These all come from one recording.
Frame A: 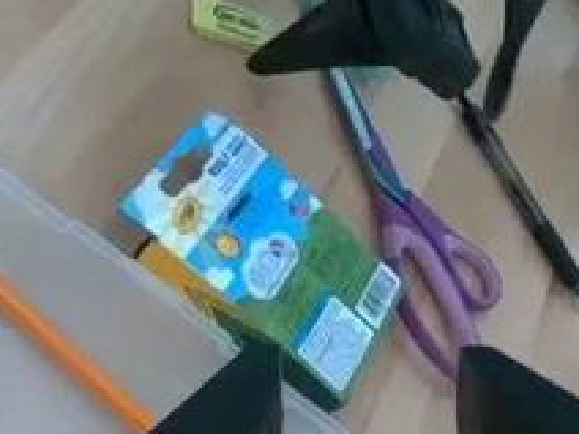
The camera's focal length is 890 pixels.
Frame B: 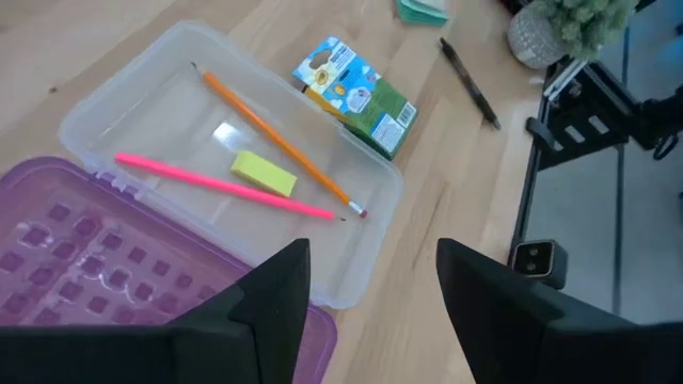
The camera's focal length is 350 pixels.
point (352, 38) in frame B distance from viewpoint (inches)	14.8
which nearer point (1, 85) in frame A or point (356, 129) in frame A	point (1, 85) in frame A
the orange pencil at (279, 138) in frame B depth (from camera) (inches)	11.4
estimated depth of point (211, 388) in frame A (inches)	3.7
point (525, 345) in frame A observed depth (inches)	18.1
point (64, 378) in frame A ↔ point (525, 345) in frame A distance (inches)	9.8
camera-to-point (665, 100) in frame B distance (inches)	24.5
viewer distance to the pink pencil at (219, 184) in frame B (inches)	10.0
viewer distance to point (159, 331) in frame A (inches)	12.6
